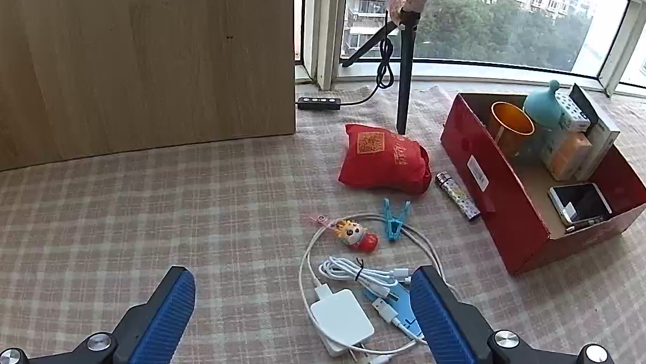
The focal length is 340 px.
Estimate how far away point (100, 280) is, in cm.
33.5
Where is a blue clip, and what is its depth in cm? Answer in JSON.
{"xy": [393, 223], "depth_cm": 39.2}
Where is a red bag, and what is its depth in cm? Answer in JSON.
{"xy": [381, 157], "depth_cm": 42.5}
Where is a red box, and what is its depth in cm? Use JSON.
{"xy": [526, 228], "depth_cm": 32.3}
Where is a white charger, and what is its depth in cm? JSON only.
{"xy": [337, 314], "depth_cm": 30.7}
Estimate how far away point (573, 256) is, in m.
0.367
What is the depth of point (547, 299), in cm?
32.9
